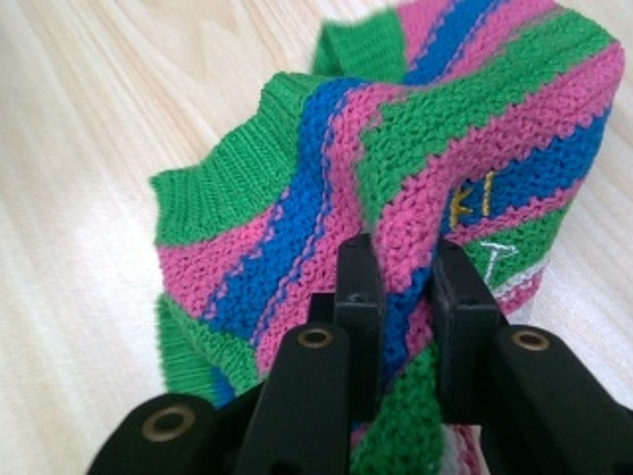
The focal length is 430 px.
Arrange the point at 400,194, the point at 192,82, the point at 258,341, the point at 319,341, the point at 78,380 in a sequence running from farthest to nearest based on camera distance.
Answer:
1. the point at 192,82
2. the point at 78,380
3. the point at 258,341
4. the point at 400,194
5. the point at 319,341

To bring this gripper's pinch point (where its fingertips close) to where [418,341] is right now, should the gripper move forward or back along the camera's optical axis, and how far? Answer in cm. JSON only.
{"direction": "back", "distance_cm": 2.6}

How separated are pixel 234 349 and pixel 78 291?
0.08m

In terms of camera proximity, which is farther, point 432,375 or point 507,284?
point 507,284

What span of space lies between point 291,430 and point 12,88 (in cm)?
20.0

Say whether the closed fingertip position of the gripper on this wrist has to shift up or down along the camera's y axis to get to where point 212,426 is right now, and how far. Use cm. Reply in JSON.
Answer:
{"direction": "down", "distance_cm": 1.8}

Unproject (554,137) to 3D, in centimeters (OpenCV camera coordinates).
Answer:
(6.1, -2.6, 10.5)

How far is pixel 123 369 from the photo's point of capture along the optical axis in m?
0.15

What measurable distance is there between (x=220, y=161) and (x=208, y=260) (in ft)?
0.13

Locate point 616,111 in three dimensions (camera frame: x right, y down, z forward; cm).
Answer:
(11.1, -4.7, 14.9)

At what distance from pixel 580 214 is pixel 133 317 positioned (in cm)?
16.2

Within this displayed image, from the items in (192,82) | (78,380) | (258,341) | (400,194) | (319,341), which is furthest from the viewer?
(192,82)

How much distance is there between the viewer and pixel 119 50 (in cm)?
18.4

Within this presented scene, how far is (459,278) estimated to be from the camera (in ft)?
0.26

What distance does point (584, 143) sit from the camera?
110 mm

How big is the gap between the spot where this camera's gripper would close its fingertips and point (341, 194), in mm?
22

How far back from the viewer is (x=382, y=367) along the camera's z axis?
0.08 meters

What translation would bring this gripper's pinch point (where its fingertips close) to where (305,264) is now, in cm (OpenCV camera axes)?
(-2.1, 0.1, 1.0)

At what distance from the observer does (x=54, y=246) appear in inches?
6.61

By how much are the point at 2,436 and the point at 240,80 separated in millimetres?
151

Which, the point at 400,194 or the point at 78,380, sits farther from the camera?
the point at 78,380

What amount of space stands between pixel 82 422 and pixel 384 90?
146 mm

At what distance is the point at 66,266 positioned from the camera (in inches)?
6.52

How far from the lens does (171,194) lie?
0.16 meters

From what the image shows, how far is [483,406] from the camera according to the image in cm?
7.1

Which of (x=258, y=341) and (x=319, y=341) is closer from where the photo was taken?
(x=319, y=341)

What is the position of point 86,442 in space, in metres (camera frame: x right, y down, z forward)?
(-0.077, 0.069, 0.150)
